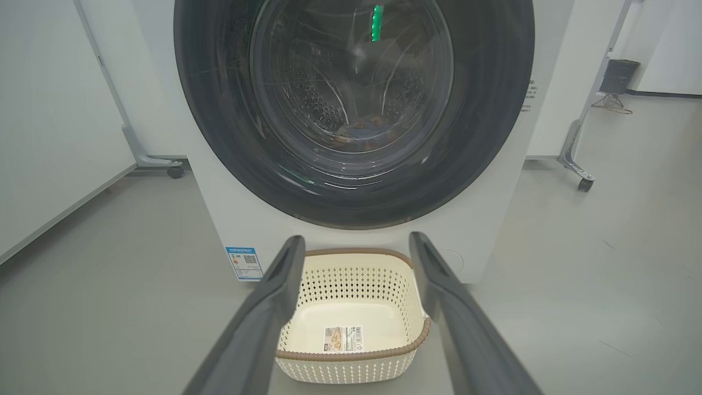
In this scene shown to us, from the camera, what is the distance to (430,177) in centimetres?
41.9

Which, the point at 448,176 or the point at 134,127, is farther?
the point at 134,127

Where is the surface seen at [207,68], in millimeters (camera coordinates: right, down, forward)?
(-188, -184, 343)

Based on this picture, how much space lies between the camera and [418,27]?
34.4cm

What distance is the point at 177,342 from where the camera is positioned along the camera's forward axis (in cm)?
48.8

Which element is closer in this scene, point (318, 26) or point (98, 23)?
point (318, 26)

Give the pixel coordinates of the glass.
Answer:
(354,104)

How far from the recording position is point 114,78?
2.976 ft

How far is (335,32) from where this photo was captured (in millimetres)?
372

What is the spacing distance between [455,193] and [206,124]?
1.235 feet

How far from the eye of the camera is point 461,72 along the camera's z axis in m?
0.36

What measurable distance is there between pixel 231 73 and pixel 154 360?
495 mm

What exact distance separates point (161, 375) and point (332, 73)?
22.48 inches

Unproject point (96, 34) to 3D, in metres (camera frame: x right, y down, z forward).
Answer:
(-0.832, -0.571, 0.819)

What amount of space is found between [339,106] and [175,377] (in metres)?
0.53

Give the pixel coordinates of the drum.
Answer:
(362, 129)

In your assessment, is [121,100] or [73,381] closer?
[73,381]

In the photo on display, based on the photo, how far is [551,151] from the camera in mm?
1106

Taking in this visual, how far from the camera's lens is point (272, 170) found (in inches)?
16.22

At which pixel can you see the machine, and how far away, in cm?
(366,183), 43.5 cm
